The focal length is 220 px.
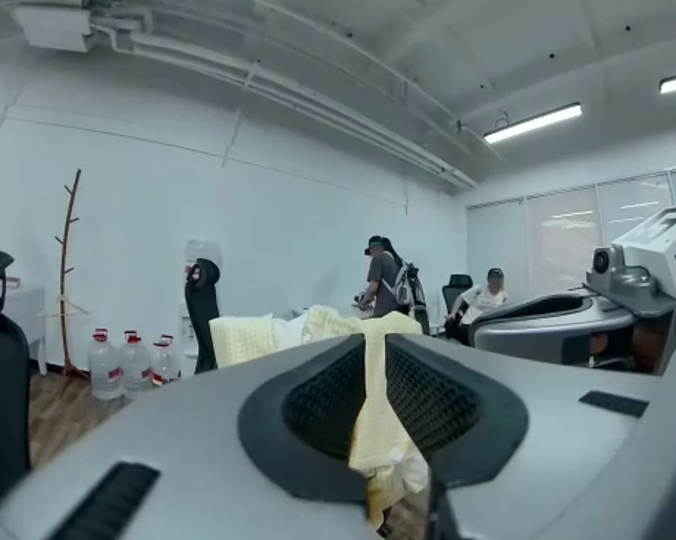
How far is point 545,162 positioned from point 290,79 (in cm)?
363.1

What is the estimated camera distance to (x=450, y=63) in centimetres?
177.9

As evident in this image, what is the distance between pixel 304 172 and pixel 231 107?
40.57 inches

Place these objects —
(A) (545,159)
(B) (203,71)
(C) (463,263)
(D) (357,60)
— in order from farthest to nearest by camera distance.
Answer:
(C) (463,263) > (A) (545,159) > (D) (357,60) > (B) (203,71)

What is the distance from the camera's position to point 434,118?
273.7 cm

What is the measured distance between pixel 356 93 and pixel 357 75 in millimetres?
592

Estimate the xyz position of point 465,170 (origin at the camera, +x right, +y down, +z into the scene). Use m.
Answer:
(2.288, -1.750, 3.328)

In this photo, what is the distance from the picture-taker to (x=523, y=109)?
198.2 centimetres

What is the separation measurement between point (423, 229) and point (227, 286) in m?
2.783

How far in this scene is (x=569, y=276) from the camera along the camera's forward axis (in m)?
2.097

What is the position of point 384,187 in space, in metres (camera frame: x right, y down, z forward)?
(0.621, -1.129, 2.832)

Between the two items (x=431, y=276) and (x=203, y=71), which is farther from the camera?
(x=431, y=276)

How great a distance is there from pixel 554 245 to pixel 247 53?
4586 mm

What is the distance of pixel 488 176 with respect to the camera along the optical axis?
304.9 centimetres

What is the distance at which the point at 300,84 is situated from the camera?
1.530 meters

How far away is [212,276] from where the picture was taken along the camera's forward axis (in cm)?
138.0

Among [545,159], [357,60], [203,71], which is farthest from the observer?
[545,159]

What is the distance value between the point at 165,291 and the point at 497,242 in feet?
13.925

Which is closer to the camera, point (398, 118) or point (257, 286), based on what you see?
point (257, 286)

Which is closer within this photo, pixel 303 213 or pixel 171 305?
pixel 171 305

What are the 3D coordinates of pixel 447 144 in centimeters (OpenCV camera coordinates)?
(188.8, -216.0, 315.7)

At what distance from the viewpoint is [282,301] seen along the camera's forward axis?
221.8 centimetres

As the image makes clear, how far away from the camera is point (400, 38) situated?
1.515 m
